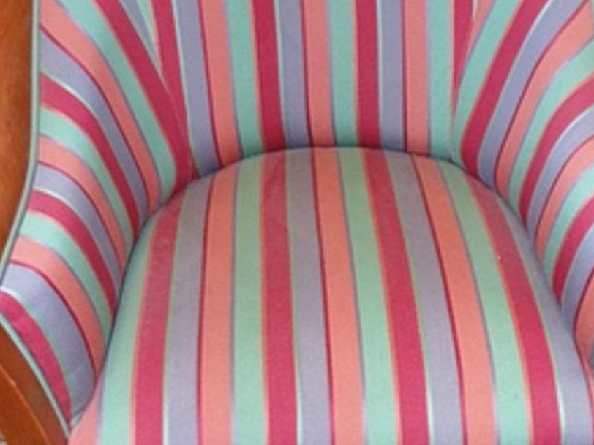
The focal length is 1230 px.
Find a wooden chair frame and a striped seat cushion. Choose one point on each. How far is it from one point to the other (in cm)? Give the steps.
Wooden chair frame: at (12, 112), depth ≈ 119.4 cm
Striped seat cushion: at (333, 350), depth ≈ 121.6 cm
Gap in the image plane ≈ 38.9 cm
Depth gap = 121.6 - 119.4 = 2.2 cm
Distance = √(gap in the image plane² + depth gap²) = √(38.9² + 2.2²) = 39.0 cm
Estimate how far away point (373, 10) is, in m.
1.392
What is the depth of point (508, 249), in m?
1.319
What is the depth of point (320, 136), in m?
1.479
